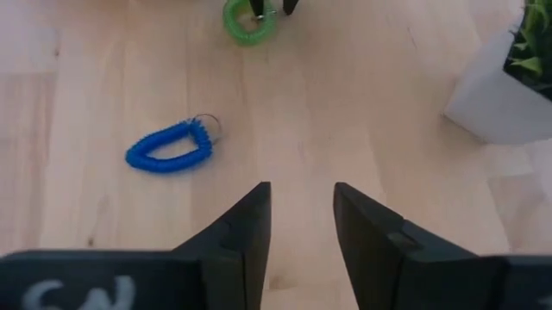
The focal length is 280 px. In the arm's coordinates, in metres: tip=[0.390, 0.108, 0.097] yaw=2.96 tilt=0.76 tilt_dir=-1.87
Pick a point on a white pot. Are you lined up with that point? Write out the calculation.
White pot: pixel (495, 107)
Where the gripper would land, going straight down: (275, 232)
Error right in the image: about 0.152 m
Error up in the image: about 0.083 m
Image right, in the arm's axes = (cos(yaw), sin(yaw)) = (cos(2.96), sin(2.96)) = (-0.984, 0.181)
Image up, in the arm's axes = (-sin(yaw), cos(yaw)) = (-0.181, -0.984)
Move = error right * image right + error up * image up = 0.152 * (-0.984, 0.181) + 0.083 * (-0.181, -0.984) = (-0.165, -0.054) m
New position = tip + move = (0.390, 0.108) + (-0.165, -0.054) = (0.225, 0.054) m
Length of the move = sqrt((-0.165)^2 + (-0.054)^2) = 0.174 m
Lined up (within 0.02 m)? 0.174 >= 0.02, so no
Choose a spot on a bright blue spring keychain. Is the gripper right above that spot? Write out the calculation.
Bright blue spring keychain: pixel (191, 127)
Where the gripper would land, going straight down: (275, 232)
Error right in the image: about -0.063 m
Error up in the image: about 0.071 m
Image right, in the arm's axes = (cos(yaw), sin(yaw)) = (cos(2.96), sin(2.96)) = (-0.984, 0.181)
Image up, in the arm's axes = (-sin(yaw), cos(yaw)) = (-0.181, -0.984)
Move = error right * image right + error up * image up = -0.063 * (-0.984, 0.181) + 0.071 * (-0.181, -0.984) = (0.049, -0.081) m
New position = tip + move = (0.390, 0.108) + (0.049, -0.081) = (0.439, 0.027) m
Length of the move = sqrt(0.049^2 + (-0.081)^2) = 0.095 m
Lined up (within 0.02 m)? 0.095 >= 0.02, so no
